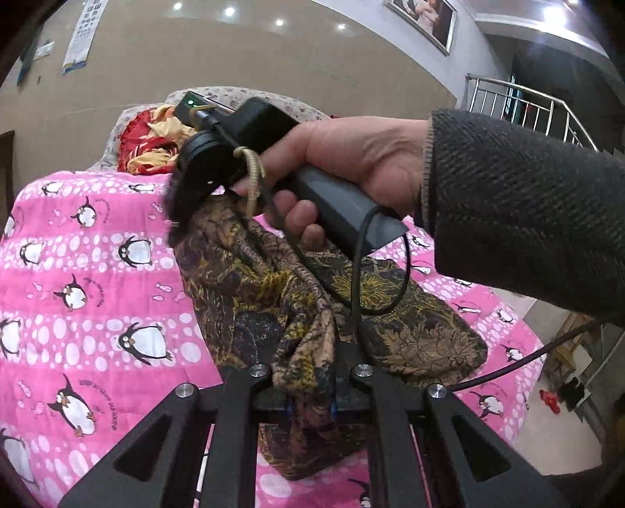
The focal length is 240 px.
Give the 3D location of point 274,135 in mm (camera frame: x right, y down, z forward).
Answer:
(-23, -75, 126)

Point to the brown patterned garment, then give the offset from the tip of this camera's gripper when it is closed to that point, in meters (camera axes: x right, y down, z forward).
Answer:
(274, 297), offset (-0.018, -0.018, -0.019)

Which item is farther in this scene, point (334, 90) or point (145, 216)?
point (334, 90)

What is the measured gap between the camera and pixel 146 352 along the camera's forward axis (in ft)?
0.568

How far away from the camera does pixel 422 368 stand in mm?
231

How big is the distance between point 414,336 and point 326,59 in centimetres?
150.6

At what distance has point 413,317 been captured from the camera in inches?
11.88

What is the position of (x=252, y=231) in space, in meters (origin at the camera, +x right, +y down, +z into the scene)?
(-0.034, -0.017, 0.131)

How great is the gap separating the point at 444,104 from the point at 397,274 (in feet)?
7.334

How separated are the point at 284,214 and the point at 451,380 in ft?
0.877

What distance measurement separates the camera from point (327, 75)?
111.9 cm

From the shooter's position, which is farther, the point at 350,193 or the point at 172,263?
the point at 172,263

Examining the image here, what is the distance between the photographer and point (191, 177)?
134mm

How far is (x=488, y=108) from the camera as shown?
1.598 meters

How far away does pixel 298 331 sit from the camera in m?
0.100

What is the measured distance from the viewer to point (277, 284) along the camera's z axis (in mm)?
112

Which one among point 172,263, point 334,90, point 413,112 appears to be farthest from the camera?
point 413,112

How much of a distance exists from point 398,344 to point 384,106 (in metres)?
1.741

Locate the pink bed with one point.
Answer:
(78, 274)
